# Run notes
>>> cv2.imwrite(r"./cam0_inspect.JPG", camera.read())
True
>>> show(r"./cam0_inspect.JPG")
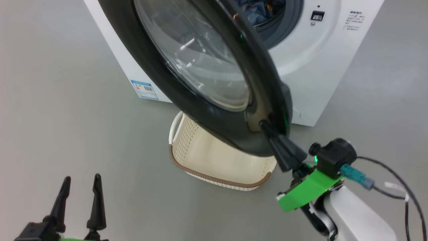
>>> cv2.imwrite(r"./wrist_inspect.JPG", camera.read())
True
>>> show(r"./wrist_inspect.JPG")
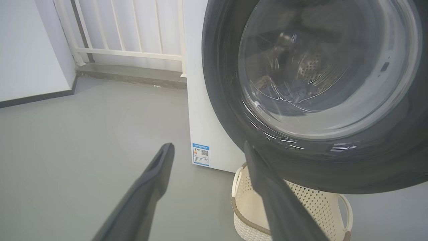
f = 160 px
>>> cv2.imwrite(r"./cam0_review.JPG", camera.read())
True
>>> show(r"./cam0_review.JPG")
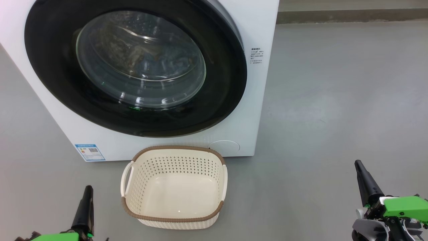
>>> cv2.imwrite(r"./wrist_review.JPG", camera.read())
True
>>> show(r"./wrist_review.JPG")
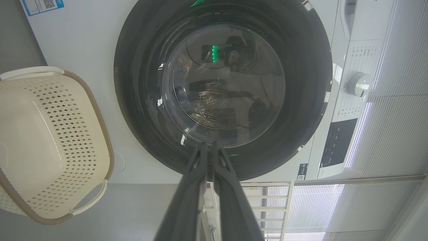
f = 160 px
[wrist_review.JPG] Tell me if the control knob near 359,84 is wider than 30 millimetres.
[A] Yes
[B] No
[A]
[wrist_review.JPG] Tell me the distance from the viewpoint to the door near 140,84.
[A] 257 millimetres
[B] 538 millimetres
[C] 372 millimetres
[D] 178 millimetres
[C]
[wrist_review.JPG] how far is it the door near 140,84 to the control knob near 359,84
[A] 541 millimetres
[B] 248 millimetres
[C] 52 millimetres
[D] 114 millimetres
[A]
